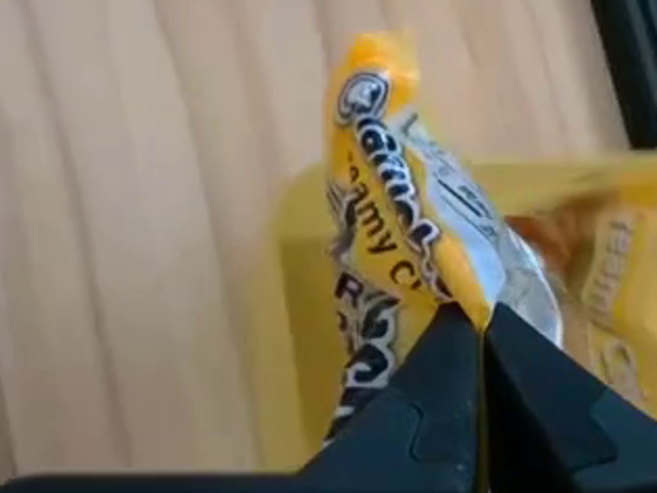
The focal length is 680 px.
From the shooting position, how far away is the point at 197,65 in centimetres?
23.4

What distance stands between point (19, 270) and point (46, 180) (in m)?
0.027

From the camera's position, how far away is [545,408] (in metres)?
0.070

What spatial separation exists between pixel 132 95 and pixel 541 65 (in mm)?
165

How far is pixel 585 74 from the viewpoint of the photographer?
28.7cm

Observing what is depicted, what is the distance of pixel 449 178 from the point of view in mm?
121

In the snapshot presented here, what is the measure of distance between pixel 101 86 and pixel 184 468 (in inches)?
4.75

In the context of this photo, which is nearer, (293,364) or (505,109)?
(293,364)

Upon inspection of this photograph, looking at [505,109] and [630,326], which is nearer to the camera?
[630,326]

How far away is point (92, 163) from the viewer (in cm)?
21.9

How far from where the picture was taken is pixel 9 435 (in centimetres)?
20.2

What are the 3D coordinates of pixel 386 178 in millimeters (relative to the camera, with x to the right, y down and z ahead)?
(10, -12, 118)

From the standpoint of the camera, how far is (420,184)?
0.377 ft

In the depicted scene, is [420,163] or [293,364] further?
[293,364]

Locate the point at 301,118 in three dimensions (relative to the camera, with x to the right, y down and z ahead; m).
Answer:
(-0.009, -0.046, 0.242)

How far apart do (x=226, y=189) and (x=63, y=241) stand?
0.051m

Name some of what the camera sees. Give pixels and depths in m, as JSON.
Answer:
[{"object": "yellow packet", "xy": [391, 209], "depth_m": 0.116}]

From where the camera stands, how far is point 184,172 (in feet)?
0.746
